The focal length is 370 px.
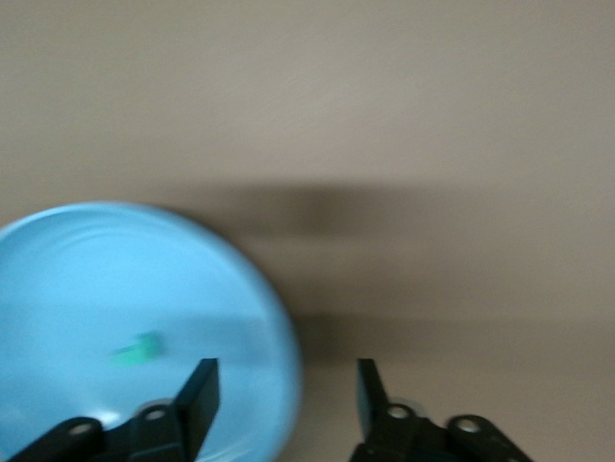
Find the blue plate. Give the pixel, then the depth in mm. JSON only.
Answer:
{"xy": [97, 290], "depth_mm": 214}

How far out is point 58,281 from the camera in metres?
0.213

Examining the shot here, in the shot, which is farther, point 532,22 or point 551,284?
point 551,284

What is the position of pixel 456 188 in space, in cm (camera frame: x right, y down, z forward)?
(7.9, -2.5, 20.0)

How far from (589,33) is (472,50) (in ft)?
0.184

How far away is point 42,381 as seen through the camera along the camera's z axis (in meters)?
0.227

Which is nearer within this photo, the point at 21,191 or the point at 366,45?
the point at 366,45

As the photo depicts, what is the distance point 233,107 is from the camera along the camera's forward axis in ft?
0.638

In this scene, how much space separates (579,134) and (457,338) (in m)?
0.128

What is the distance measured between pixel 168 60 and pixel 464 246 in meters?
0.187

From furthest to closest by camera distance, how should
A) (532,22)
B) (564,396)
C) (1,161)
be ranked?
(564,396), (1,161), (532,22)

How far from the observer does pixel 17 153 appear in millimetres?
204

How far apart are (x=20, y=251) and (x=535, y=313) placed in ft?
0.958

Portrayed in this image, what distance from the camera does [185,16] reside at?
0.185 m

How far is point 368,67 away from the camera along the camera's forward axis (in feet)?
0.616

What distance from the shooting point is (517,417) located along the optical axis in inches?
9.11

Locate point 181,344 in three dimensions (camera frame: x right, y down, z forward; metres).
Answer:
(-0.076, 0.064, 0.218)

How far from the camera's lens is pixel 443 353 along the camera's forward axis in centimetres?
22.3
